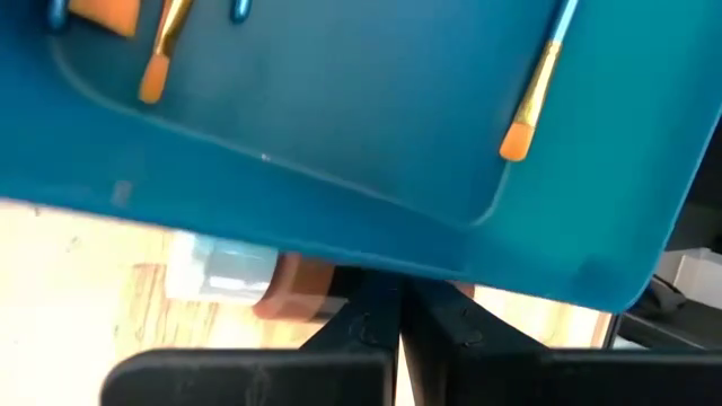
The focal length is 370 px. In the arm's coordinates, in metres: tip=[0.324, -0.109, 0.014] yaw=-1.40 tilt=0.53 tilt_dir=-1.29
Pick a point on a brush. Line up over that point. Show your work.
Brush: pixel (520, 134)
Where the gripper would land: (357, 242)
Error right in the picture ≈ 0.069 m
Error up in the picture ≈ 0.036 m
Picture right, in the arm's axes = (cos(yaw), sin(yaw)) = (cos(-1.40), sin(-1.40)) = (0.170, -0.985)
Picture up, in the arm's axes = (-sin(yaw), cos(yaw)) = (0.985, 0.170)
Move = error right × picture right + error up × picture up = 0.069 × (0.170, -0.985) + 0.036 × (0.985, 0.170) = (0.047, -0.062) m
New position = tip + move = (0.324, -0.109) + (0.047, -0.062) = (0.371, -0.171) m
Distance to move = √(0.047² + (-0.062)²) = 0.078 m
Already lined up (within 0.02 m)? 0.078 ≥ 0.02, so no
